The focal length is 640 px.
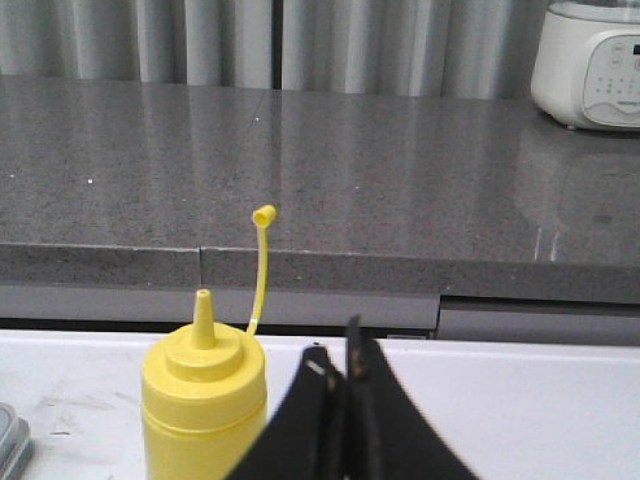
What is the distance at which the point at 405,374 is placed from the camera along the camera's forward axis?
581 mm

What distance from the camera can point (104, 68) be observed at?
1.121m

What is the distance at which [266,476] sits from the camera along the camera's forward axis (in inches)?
2.93

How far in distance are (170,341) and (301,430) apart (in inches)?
9.85

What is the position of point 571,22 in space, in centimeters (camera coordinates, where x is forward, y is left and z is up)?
(91.4, -36.4, 31.4)

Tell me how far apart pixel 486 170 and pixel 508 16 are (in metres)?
0.408

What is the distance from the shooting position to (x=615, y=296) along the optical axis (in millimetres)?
595

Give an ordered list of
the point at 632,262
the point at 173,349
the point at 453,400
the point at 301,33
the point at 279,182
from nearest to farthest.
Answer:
the point at 173,349, the point at 453,400, the point at 632,262, the point at 279,182, the point at 301,33

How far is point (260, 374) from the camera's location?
32.0 centimetres

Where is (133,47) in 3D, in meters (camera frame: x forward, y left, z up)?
(1.132, 0.331, 0.341)

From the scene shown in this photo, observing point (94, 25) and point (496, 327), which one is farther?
point (94, 25)

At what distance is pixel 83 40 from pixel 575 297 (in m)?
0.892

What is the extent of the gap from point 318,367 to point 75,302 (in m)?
0.556

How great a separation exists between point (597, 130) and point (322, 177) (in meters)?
0.482

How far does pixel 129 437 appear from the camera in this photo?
499mm

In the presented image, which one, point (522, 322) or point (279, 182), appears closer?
point (522, 322)

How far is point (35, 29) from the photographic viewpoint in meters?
1.106

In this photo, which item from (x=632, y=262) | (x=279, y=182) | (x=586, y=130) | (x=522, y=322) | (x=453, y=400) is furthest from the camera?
(x=586, y=130)

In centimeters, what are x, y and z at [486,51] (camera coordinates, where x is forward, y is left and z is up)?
(110.4, -29.0, 32.9)

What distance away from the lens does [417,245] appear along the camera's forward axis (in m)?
0.601

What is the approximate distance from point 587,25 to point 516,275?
1.631ft

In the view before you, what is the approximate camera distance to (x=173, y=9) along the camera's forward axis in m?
1.093
